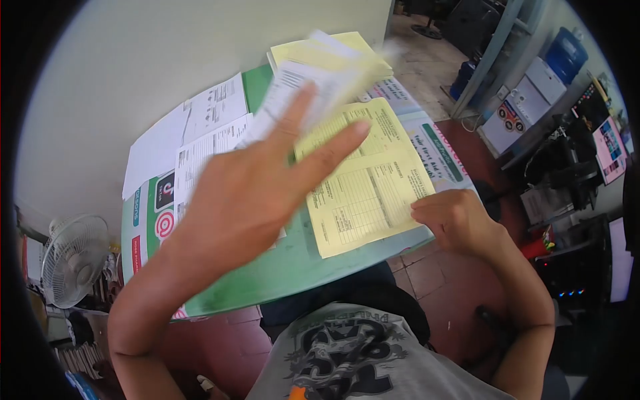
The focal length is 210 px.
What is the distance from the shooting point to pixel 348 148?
13.6 centimetres

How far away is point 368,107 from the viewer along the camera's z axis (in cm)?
38.7

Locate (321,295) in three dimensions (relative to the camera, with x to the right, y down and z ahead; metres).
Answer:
(-0.010, 0.212, 0.440)

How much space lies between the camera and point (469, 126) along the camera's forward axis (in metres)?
1.212

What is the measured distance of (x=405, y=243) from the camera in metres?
0.324

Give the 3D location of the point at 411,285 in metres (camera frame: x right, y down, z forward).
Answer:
(0.444, 0.426, 0.937)

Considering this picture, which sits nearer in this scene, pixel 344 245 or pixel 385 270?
pixel 344 245

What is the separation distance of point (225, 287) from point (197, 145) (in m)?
0.311

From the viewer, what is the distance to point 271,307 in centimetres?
46.0

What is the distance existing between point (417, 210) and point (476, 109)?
1586 millimetres

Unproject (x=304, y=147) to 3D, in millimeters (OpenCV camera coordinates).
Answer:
(-13, -34, 121)

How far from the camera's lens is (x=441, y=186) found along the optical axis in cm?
34.5

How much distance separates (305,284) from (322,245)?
7.3cm

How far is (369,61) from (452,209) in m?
0.446

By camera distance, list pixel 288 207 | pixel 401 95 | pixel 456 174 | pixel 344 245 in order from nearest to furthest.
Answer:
pixel 288 207
pixel 344 245
pixel 456 174
pixel 401 95

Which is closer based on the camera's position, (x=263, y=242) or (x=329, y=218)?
(x=263, y=242)

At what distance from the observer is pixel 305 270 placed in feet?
1.024

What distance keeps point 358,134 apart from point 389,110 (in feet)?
0.963

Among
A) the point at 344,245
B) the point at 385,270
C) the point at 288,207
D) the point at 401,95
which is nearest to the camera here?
the point at 288,207

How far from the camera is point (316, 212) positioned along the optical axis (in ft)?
1.057

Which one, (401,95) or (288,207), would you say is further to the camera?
(401,95)

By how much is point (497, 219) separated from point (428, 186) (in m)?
1.225

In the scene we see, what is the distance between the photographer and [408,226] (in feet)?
0.997
